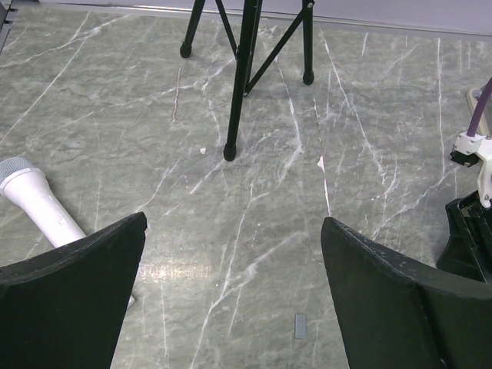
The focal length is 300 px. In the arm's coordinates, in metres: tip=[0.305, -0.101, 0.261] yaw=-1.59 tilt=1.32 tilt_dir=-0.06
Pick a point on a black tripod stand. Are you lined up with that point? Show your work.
Black tripod stand: at (243, 51)
Spot straight below the gripper: (215, 283)
Error right in the image ≈ 0.013 m
Error up in the image ≈ 0.215 m
Image right, in the arm's axes = (cos(yaw), sin(yaw)) = (cos(-1.59), sin(-1.59)) = (-0.019, -1.000)
Image up, in the arm's axes = (-sin(yaw), cos(yaw)) = (1.000, -0.019)
Move = error right × image right + error up × image up = 0.013 × (-0.019, -1.000) + 0.215 × (1.000, -0.019) = (0.215, -0.017) m
New position = tip + move = (0.305, -0.101) + (0.215, -0.017) = (0.520, -0.118) m
Distance to move = √(0.215² + (-0.017)²) = 0.216 m
Lined up (within 0.02 m)? 0.216 ≥ 0.02, so no
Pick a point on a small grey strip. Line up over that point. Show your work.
Small grey strip: at (300, 318)
Spot straight below the gripper: (215, 283)
Error right in the image ≈ 0.105 m
Error up in the image ≈ -0.039 m
Image right, in the arm's axes = (cos(yaw), sin(yaw)) = (cos(-1.59), sin(-1.59)) = (-0.019, -1.000)
Image up, in the arm's axes = (-sin(yaw), cos(yaw)) = (1.000, -0.019)
Move = error right × image right + error up × image up = 0.105 × (-0.019, -1.000) + (-0.039) × (1.000, -0.019) = (-0.041, -0.104) m
New position = tip + move = (0.305, -0.101) + (-0.041, -0.104) = (0.264, -0.205) m
Distance to move = √((-0.041)² + (-0.104)²) = 0.112 m
Lined up to begin with (within 0.02 m)? 0.112 ≥ 0.02, so no
